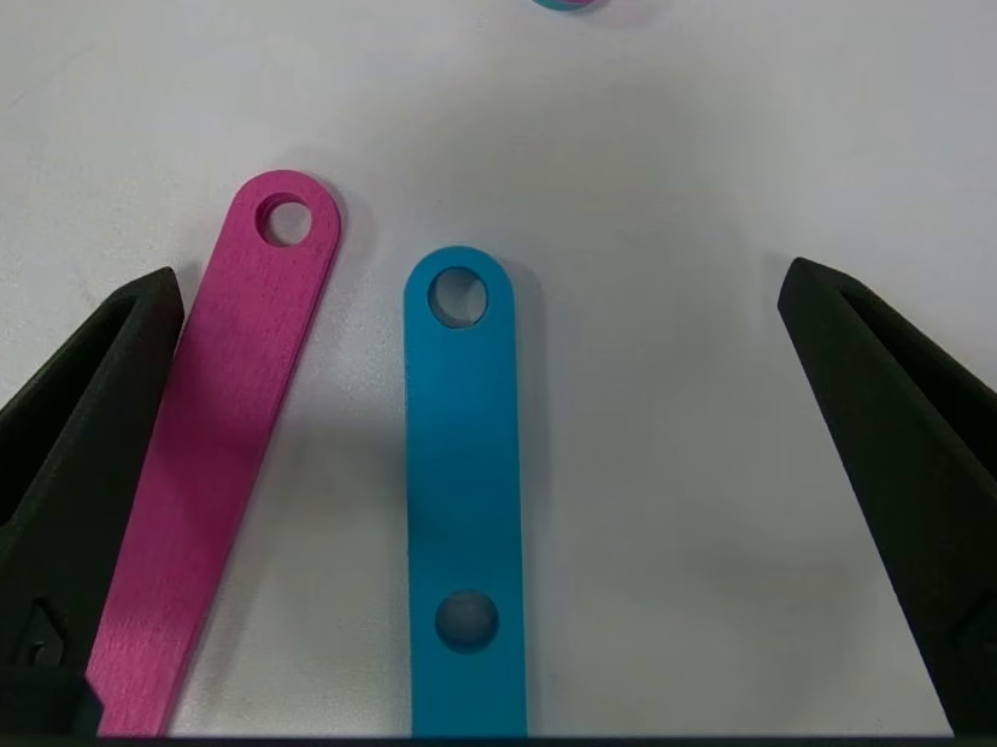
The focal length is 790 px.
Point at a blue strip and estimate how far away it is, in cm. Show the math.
Position in the image: (459, 359)
Edge pixels: (407, 494), (518, 491)
Apparent size = √((518 - 407)² + (494 - 491)²) = 111 px
Physical size ≈ 1.7 cm
Distance = focal length · physical size / apparent size = 790 · 1.7 / 111 = 12.1 cm
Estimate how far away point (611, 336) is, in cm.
13.4
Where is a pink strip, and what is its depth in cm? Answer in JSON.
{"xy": [262, 284], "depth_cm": 12.6}
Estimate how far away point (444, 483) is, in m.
0.124
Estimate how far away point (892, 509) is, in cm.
9.5
